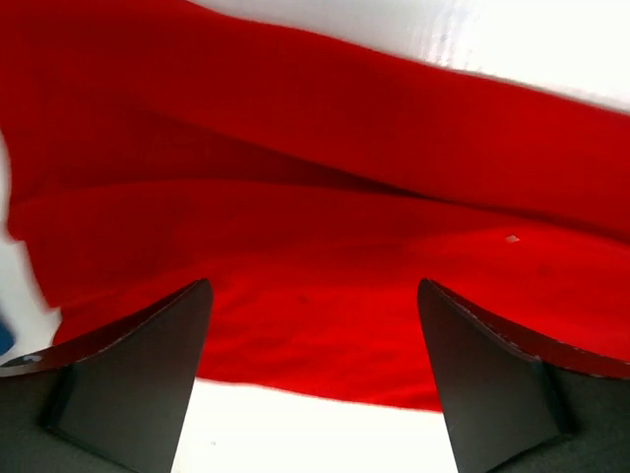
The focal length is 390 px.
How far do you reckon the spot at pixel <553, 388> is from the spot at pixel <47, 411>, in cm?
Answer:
Approx. 8.3 cm
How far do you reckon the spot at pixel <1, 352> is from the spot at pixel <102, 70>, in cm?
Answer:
Approx. 15.8 cm
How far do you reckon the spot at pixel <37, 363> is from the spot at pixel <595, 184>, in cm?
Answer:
Approx. 18.3 cm
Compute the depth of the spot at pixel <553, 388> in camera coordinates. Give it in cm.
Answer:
Approx. 6.4 cm
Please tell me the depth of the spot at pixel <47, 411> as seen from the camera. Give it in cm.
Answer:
Approx. 6.1 cm
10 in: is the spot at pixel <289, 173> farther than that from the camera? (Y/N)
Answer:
N
